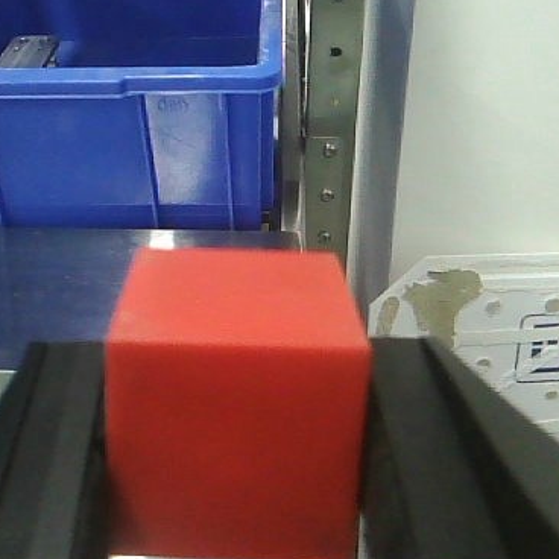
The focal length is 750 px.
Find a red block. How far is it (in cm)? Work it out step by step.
Location: (237, 365)
Edges: (106, 400), (365, 408)
Size in the image = sqrt((365 - 106)^2 + (408 - 400)^2) = 259 px
True size ≈ 3.2 cm
Depth = focal length * true size / size in the image = 750 * 3.2 / 259 = 9.3 cm
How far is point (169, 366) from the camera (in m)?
0.090
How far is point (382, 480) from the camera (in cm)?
10.0
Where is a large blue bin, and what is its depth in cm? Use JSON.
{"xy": [146, 132], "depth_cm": 57.4}
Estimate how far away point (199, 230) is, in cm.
62.1
